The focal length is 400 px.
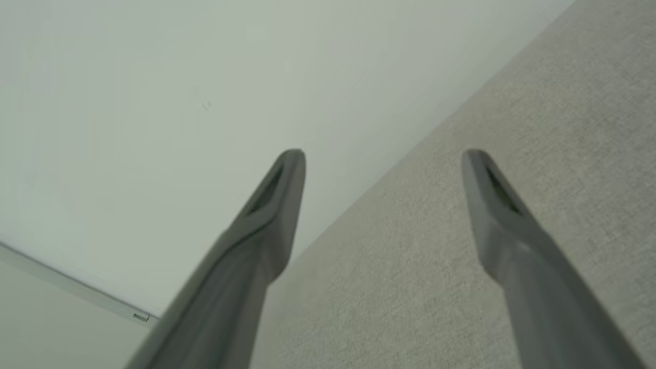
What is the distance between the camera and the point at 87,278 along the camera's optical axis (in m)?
1.078

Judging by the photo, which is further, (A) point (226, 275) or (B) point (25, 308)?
(B) point (25, 308)

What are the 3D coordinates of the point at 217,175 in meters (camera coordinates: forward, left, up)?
(0.815, 0.217, 0.020)

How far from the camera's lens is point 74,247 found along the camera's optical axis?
1013 millimetres

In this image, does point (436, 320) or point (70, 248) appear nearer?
point (436, 320)

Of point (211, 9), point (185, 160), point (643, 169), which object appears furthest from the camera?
point (185, 160)

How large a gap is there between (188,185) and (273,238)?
80.1 centimetres

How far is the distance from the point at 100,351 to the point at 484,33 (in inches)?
43.40

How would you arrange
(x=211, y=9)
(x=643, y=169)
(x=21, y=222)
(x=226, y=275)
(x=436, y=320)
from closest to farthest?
(x=226, y=275)
(x=643, y=169)
(x=436, y=320)
(x=211, y=9)
(x=21, y=222)

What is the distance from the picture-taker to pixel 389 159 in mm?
729

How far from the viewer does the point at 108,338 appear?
3.464ft

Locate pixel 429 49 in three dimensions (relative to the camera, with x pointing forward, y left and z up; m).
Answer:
(0.594, -0.161, 0.215)

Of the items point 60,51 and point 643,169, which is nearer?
point 643,169

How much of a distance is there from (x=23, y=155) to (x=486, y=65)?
0.915 meters

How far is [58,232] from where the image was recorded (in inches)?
38.77

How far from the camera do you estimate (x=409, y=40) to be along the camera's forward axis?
23.23 inches

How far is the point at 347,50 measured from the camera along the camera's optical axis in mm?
616

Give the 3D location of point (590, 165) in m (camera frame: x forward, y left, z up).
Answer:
(0.235, -0.169, 0.011)

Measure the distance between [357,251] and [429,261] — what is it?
0.437 ft

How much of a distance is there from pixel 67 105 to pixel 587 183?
0.848 m

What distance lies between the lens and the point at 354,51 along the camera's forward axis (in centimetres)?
61.6

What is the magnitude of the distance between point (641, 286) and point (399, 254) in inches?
8.23

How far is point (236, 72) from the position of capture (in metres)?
0.671
